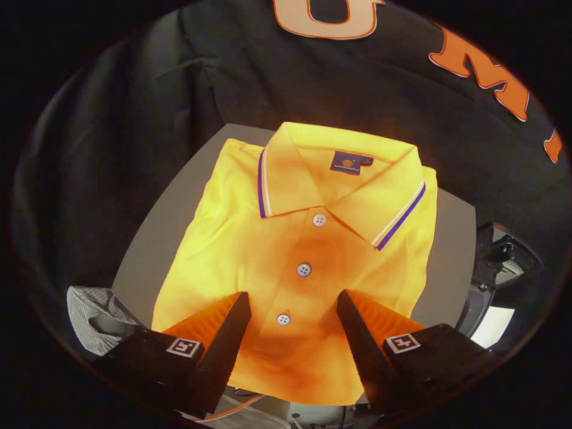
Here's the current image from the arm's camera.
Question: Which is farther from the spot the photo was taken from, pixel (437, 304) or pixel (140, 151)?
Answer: Pixel (140, 151).

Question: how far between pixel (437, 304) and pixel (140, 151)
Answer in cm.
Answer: Roughly 73.9 centimeters.

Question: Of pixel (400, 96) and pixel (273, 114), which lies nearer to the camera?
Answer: Pixel (400, 96).

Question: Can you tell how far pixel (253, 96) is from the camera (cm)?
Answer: Roughly 56.0 centimeters.

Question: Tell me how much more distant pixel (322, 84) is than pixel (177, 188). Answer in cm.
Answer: Roughly 19.6 centimeters.

